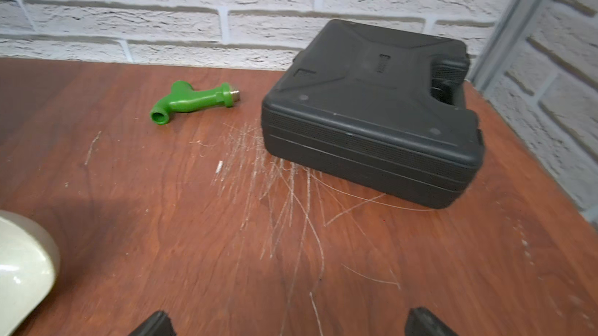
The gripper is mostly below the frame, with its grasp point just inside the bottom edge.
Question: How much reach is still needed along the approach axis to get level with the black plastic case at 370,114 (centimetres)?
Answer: 14.3 centimetres

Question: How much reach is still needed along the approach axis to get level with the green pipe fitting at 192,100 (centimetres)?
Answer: 24.2 centimetres

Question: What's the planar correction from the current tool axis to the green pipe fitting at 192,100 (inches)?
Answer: left: 4.8 inches, up: 1.6 inches

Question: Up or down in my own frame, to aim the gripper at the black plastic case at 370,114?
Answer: up

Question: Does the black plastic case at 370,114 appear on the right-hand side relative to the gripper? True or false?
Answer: true

